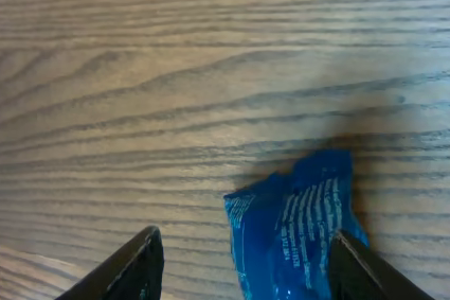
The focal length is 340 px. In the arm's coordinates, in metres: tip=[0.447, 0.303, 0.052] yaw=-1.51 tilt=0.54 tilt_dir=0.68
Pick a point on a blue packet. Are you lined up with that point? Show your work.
Blue packet: at (290, 211)
Going straight down, the gripper lands at: (269, 219)
Error right in the picture ≈ 0.006 m
Error up in the picture ≈ 0.003 m
Picture right, in the arm's axes = (cos(yaw), sin(yaw)) = (cos(-1.51), sin(-1.51)) = (0.061, -0.998)
Picture up, in the arm's axes = (-sin(yaw), cos(yaw)) = (0.998, 0.061)
Move = error right * picture right + error up * picture up = 0.006 * (0.061, -0.998) + 0.003 * (0.998, 0.061) = (0.003, -0.006) m
Target = tip + move = (0.447, 0.303) + (0.003, -0.006) = (0.450, 0.297) m
Length of the move = sqrt(0.003^2 + (-0.006)^2) = 0.007 m
Lined up (within 0.02 m)? 0.007 < 0.02, so yes
